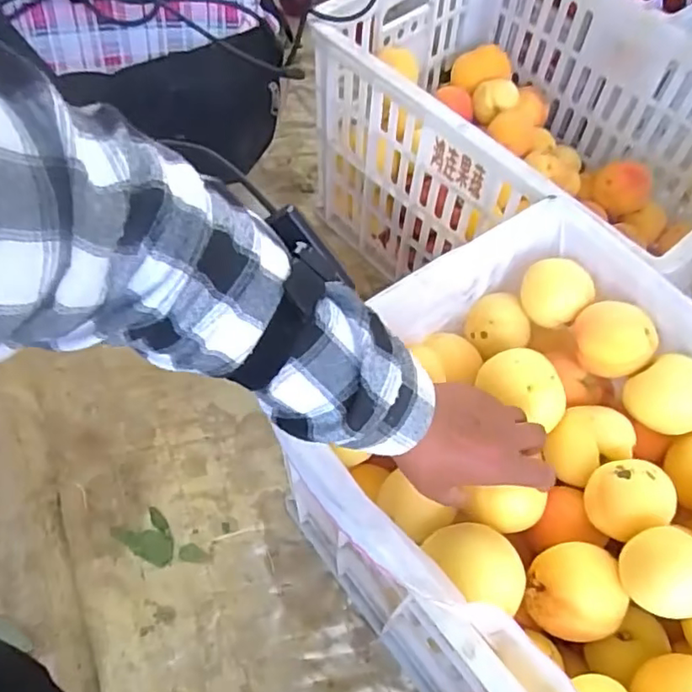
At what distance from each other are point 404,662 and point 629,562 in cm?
30.2

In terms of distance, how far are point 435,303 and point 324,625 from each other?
0.38 metres

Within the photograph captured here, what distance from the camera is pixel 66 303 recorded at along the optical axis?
23.9cm

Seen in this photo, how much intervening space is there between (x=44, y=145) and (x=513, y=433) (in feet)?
1.12

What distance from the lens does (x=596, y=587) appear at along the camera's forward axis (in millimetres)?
428

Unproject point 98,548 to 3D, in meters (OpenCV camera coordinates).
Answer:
(-0.287, 0.235, 0.671)

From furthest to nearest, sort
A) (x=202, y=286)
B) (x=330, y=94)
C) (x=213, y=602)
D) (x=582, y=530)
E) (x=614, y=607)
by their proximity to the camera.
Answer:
(x=330, y=94)
(x=213, y=602)
(x=582, y=530)
(x=614, y=607)
(x=202, y=286)

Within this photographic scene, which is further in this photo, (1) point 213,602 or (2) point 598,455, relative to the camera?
(1) point 213,602

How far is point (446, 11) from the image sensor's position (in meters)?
0.89

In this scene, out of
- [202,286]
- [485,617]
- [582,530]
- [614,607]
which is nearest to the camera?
[202,286]

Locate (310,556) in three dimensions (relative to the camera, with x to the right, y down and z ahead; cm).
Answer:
(-4.2, 24.7, 67.6)

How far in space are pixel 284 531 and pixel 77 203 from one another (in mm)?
538

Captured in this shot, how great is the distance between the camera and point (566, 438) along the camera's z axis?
1.628ft

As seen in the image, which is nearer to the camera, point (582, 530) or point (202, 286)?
point (202, 286)

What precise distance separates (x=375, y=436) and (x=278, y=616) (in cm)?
38.2

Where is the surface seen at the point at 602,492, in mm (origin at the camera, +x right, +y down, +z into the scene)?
(200, 115, 453)

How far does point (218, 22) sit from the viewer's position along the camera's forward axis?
0.68m

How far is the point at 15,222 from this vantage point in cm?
21.7

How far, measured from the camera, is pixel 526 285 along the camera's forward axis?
1.887 ft

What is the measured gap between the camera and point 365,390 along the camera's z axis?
0.34m

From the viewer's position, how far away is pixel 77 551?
26.26 inches

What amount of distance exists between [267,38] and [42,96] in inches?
19.94

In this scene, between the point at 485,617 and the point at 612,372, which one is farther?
the point at 612,372
